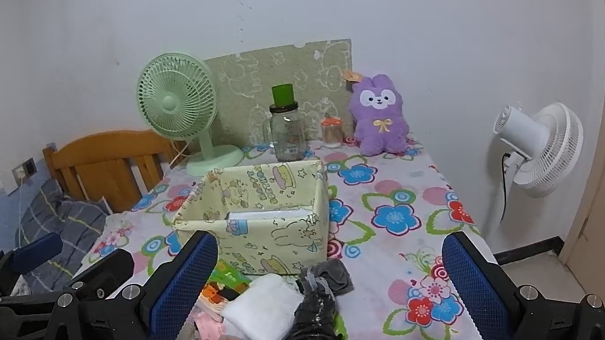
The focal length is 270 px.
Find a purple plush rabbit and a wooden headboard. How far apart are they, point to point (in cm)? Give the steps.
Purple plush rabbit: at (376, 103), depth ≈ 66.2 cm
Wooden headboard: at (96, 161), depth ≈ 82.3 cm
Offset across the image ≈ 109.1 cm
Depth offset = 82.3 - 66.2 = 16.1 cm
Straight-line distance = sqrt(offset across the image^2 + depth offset^2) = sqrt(109.1^2 + 16.1^2) = 110.3 cm
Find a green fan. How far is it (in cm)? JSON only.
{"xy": [177, 95], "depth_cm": 52.8}
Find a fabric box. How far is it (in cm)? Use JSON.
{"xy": [273, 211], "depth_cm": 45.9}
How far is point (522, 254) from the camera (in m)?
1.042
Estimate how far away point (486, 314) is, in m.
0.067
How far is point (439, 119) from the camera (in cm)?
77.9
